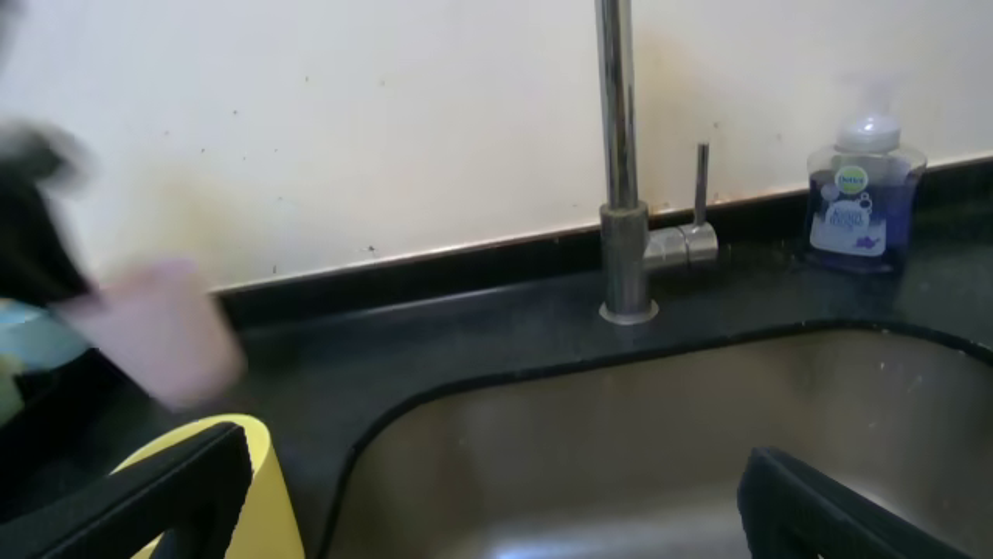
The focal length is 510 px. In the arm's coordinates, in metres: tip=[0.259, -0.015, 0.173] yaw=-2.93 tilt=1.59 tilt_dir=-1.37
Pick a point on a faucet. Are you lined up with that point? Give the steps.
Faucet: at (643, 253)
Spot straight below the gripper: below the image
Error right in the image ~ 0.096 m
Error up in the image ~ 0.308 m
Image right, in the arm's axes = (cos(yaw), sin(yaw)) = (cos(-2.93), sin(-2.93)) = (-0.978, -0.210)
Image up, in the arm's axes = (-sin(yaw), cos(yaw)) = (0.210, -0.978)
Move = error right * image right + error up * image up = 0.096 * (-0.978, -0.210) + 0.308 * (0.210, -0.978) = (-0.029, -0.321) m
Target = tip + move = (0.259, -0.015) + (-0.029, -0.321) = (0.230, -0.336) m
Length of the move = sqrt((-0.029)**2 + (-0.321)**2) = 0.322 m
Lined up (within 0.02 m)? 0.322 >= 0.02, so no
